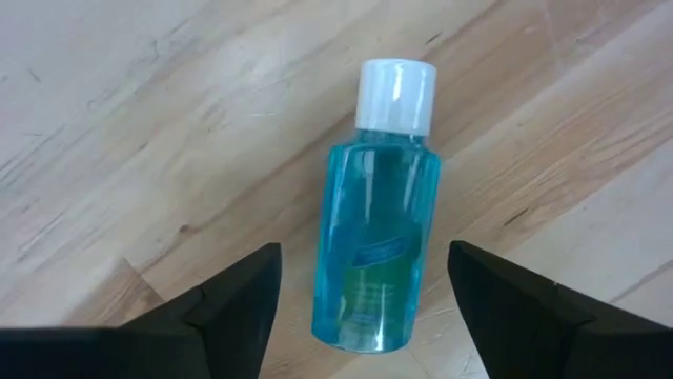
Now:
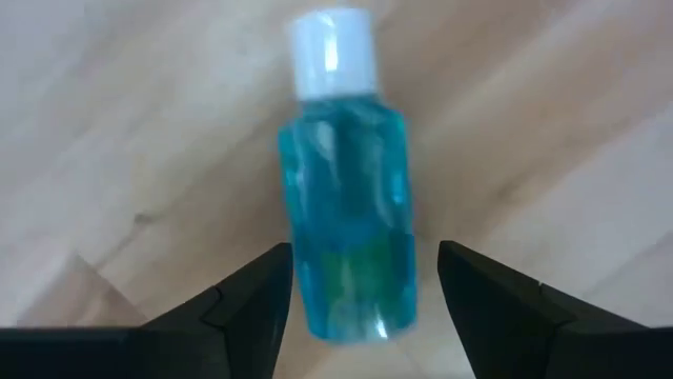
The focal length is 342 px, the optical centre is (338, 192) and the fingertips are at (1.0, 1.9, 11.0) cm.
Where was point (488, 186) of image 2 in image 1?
[499, 217]
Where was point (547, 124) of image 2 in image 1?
[555, 163]
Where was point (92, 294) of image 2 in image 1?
[134, 295]
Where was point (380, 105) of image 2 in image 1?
[424, 146]
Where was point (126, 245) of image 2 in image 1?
[169, 253]
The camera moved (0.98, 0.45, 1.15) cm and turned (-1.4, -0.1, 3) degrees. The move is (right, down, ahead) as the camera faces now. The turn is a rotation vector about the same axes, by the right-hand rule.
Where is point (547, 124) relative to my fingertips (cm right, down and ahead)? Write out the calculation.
Same point in image 1: (555, 163)
Lens distortion: small
Without the rotation = (555, 163) rotated by (1.4, 0.1, -3) degrees = (554, 143)
Parallax in y = 143 - 124 = 19 px
Pixels from centre = 143 - 192 = -49 px
Depth = (focal length · move down - pixels from centre · move ahead) / parallax = (342 · 0.45 - (-49) · 1.15) / 19 = (153.9 - (-56.35)) / 19 = 210.25 / 19 = 11.1 cm
Right of the camera = (x - centre x) · depth / focal length = (547 - 338) · 11.1 / 342 = 6.8 cm
Down from the camera = (y - centre y) · depth / focal length = (124 - 192) · 11.1 / 342 = -2.2 cm
From the fingertips = (right, down, depth) - fingertips = (6.8, -2.2, 11.1) - (1.0, 1.9, 11.0) = (5.8, -4.1, 0.1) cm
Between the fingers? no
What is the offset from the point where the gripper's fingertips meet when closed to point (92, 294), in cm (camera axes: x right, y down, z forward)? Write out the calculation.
Same point in image 1: (134, 295)
Lens distortion: small
Without the rotation = (134, 295) rotated by (1.4, 0.1, -3) degrees = (142, 296)
Parallax in x = 142 - 92 = 50 px
Pixels from centre = 142 - 338 = -196 px
Depth = (focal length · move right - pixels from centre · move ahead) / parallax = (342 · 0.98 - (-196) · 1.15) / 50 = (335.16 - (-225.4)) / 50 = 560.56 / 50 = 11.2 cm
Right of the camera ≈ -8.2 cm
Down from the camera ≈ 3.4 cm
From the fingertips = (right, down, depth) - fingertips = (-8.2, 3.4, 11.2) - (1.0, 1.9, 11.0) = (-9.2, 1.5, 0.2) cm
Between the fingers? no
